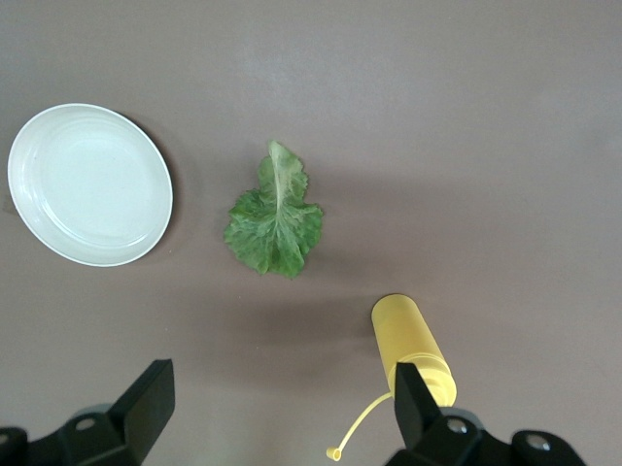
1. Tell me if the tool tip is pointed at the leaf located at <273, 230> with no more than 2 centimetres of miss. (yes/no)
no
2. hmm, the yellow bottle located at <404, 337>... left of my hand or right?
right
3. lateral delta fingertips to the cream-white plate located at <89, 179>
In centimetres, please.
26.6 centimetres left
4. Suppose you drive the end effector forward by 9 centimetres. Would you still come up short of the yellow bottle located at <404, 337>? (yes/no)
yes
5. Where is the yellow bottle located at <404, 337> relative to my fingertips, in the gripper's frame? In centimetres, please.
11.0 centimetres right; 7.6 centimetres down; 22.7 centimetres forward
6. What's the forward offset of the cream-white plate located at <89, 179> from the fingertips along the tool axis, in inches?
12.5 inches
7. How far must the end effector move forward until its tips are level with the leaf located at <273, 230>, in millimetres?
314 millimetres
